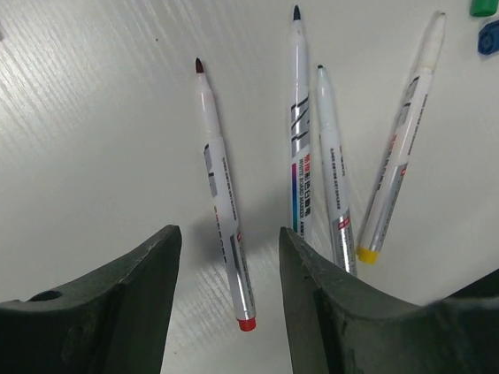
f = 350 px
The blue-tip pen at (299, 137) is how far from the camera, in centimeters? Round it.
Approx. 17 cm.
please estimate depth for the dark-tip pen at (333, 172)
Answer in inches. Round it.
Approx. 7 in.
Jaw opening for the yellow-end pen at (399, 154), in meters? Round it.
Approx. 0.01 m.
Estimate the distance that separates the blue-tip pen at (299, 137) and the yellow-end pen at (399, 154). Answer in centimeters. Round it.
Approx. 5 cm.
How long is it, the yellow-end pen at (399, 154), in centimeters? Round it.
Approx. 13 cm.
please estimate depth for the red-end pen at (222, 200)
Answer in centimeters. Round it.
Approx. 17 cm.
